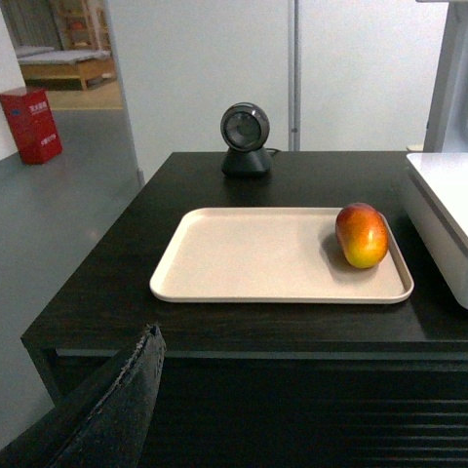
Q: Give the horizontal offset in the image from the fingertips to the mango.
A: right by 8 centimetres
Q: how far forward along the gripper's pointing direction is the mango relative to the finger tips
A: 33 centimetres
